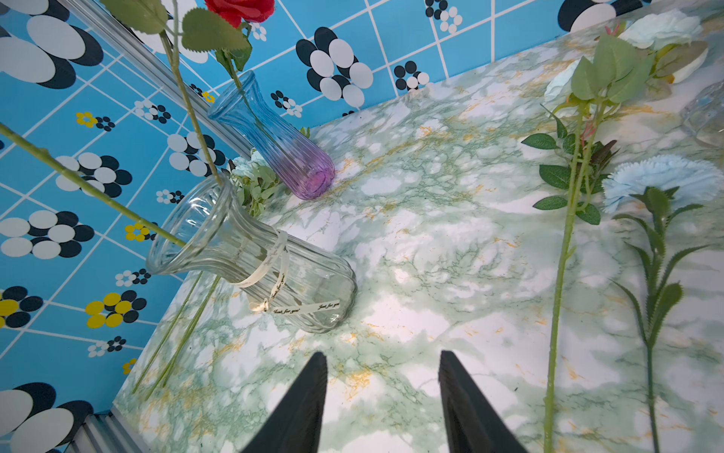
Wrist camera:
If this image were projected onto a thin translucent screen, which side of the purple vase seen at (x=302, y=165) would the blue carnation seen at (x=664, y=172) seem to be on, left or right, to someone standing beside the projector?
Answer:
right
Suppose the picture is rotated 360 degrees. Which side of the gripper would the purple vase seen at (x=302, y=165) then be on, right or left?
Answer:
left
In standard image coordinates, is the x value of the blue carnation seen at (x=664, y=172) greater than half the image width?
Answer:
yes
